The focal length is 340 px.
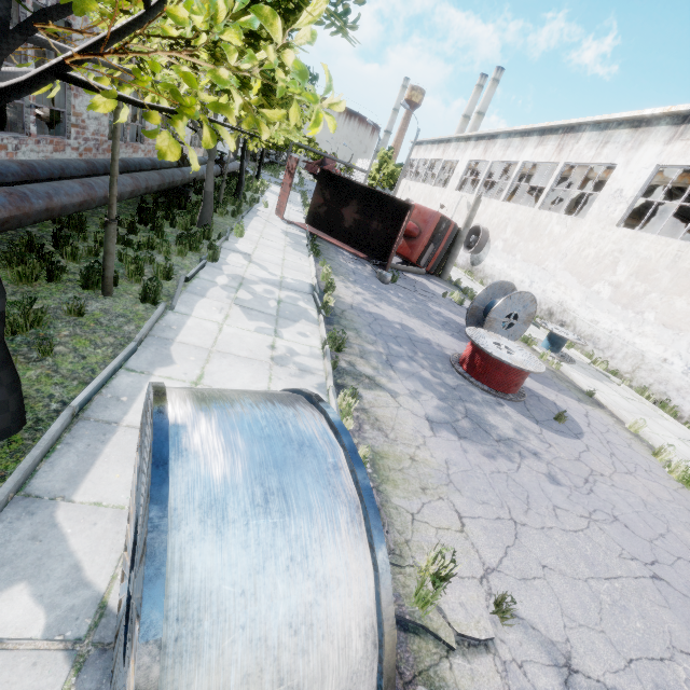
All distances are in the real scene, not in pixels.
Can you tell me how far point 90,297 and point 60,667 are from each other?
5287mm

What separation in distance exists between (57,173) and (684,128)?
21322 millimetres

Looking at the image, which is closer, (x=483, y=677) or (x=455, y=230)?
(x=483, y=677)

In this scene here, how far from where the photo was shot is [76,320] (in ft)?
16.9

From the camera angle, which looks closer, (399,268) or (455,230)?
(399,268)

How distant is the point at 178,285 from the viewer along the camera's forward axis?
7055mm

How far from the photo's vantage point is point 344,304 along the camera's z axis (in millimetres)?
10102

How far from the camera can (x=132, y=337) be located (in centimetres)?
527

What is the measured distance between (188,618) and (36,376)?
4326 millimetres

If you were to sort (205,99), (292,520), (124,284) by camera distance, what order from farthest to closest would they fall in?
(124,284)
(205,99)
(292,520)

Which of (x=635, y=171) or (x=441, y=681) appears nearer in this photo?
(x=441, y=681)

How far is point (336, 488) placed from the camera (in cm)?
153

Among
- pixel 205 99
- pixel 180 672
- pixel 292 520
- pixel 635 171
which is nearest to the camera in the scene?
pixel 180 672

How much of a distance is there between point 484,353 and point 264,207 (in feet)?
54.3

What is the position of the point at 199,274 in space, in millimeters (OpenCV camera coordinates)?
(-3494, -1701, 8312)

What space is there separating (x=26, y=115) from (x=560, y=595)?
1538 centimetres

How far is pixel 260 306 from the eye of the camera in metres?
7.87

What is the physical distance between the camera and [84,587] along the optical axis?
2.52 meters

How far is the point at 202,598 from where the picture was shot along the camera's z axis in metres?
1.09

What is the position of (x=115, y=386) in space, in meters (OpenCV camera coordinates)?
(-2.86, 0.52, 4.31)

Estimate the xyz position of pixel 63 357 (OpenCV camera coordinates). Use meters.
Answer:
(-3.62, 0.16, 4.43)

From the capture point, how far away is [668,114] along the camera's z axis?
565 inches

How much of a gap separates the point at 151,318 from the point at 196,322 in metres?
0.81
